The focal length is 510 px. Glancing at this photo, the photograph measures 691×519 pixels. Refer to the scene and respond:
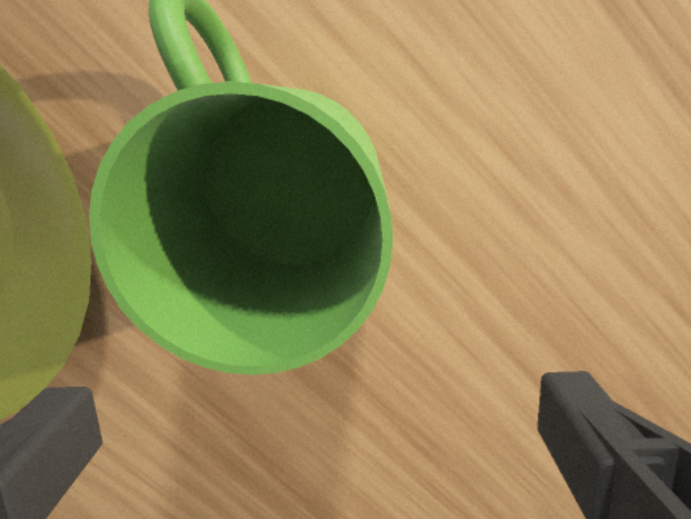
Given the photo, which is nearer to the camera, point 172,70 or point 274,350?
point 172,70

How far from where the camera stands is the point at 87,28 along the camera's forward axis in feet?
0.755

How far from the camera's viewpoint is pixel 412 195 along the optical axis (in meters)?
0.247

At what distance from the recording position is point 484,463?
0.960 feet

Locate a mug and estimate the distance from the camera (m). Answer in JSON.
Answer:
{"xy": [238, 210], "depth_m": 0.248}

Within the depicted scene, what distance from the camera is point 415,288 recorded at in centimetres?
26.2

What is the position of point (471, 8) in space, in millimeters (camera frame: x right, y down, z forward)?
(55, -109, 221)

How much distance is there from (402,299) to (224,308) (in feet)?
0.338

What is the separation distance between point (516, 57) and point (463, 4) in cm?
3.3

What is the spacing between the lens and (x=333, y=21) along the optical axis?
22.5 cm

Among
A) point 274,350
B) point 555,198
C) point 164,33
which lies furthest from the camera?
point 555,198

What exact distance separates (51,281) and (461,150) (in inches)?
8.11

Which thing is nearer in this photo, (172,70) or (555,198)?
(172,70)

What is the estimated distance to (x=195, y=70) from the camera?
0.148 metres

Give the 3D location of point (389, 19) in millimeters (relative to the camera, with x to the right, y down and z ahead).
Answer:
(19, -105, 224)

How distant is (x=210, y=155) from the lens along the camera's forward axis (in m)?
0.241

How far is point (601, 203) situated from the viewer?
0.804 feet

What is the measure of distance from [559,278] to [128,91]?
0.226 meters
